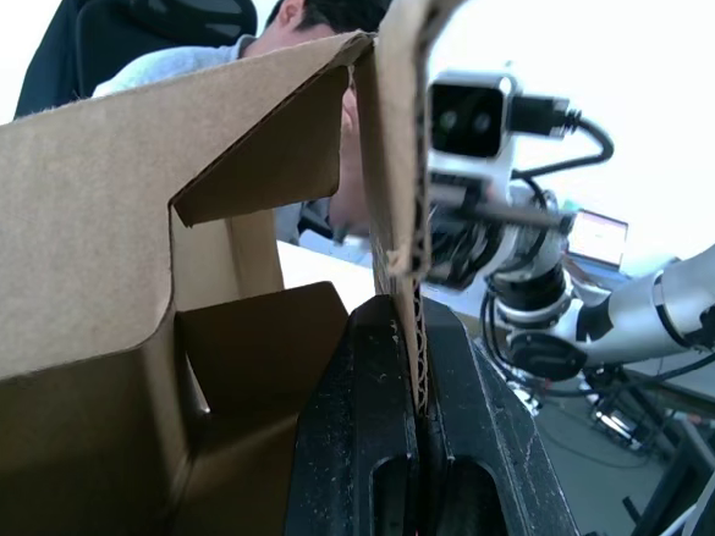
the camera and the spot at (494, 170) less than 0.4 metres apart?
Yep.
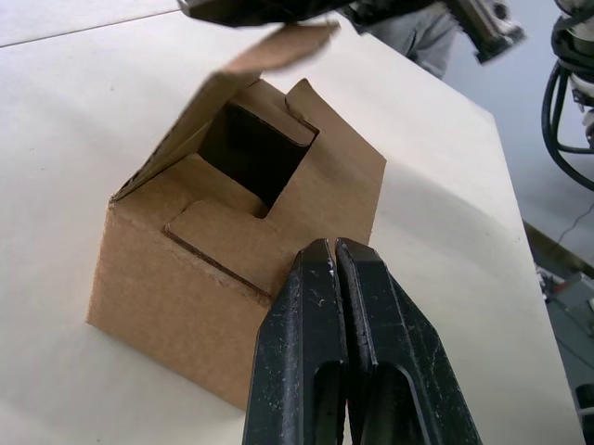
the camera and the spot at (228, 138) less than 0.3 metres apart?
Yep.
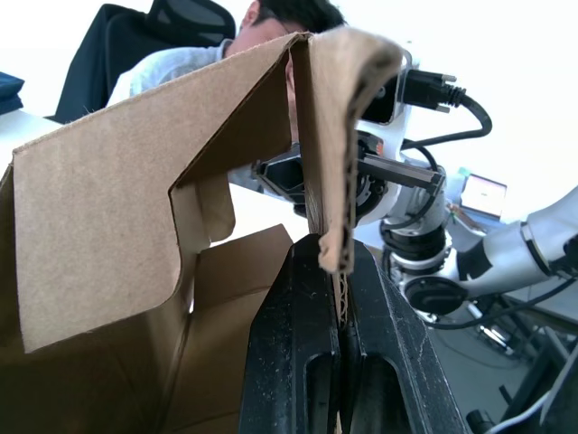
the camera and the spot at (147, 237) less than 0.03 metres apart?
Nope.
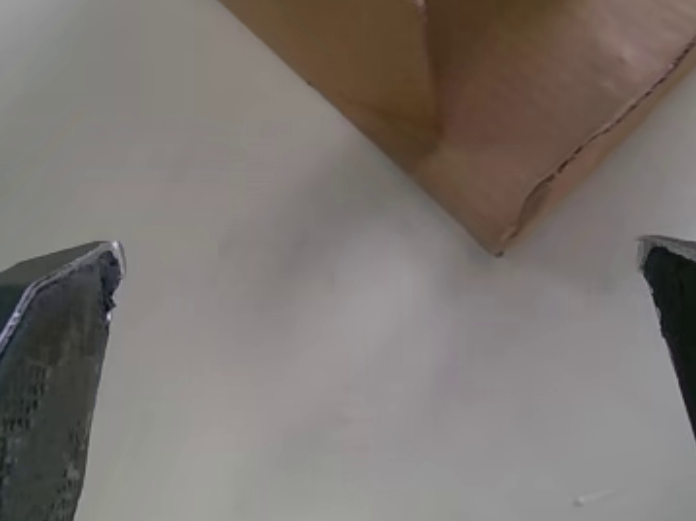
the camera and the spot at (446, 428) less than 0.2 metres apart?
Yep.
